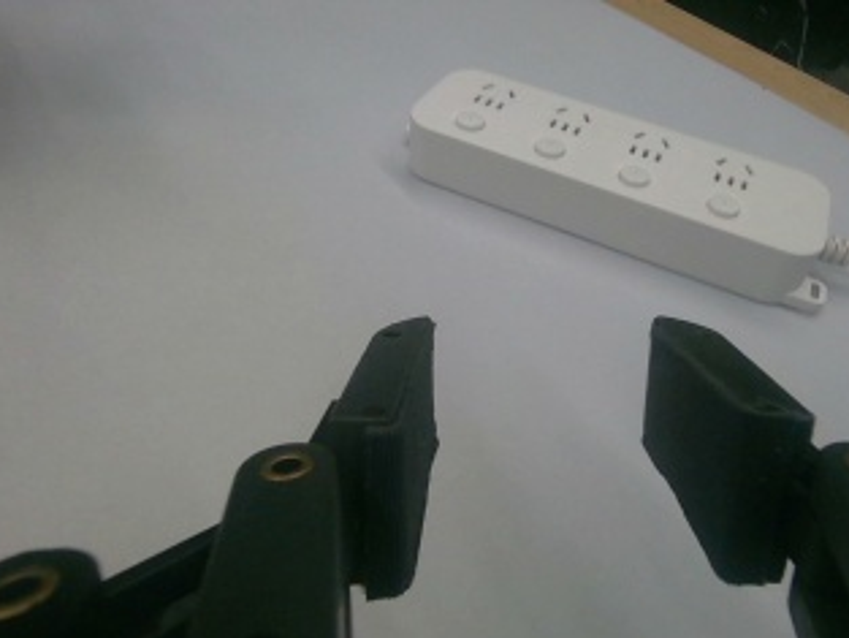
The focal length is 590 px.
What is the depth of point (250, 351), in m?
0.227
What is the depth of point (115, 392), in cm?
20.9
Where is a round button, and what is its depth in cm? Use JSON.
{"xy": [636, 177], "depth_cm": 26.8}
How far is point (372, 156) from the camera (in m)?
0.315
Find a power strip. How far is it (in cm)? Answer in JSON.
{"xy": [682, 202], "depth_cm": 26.2}
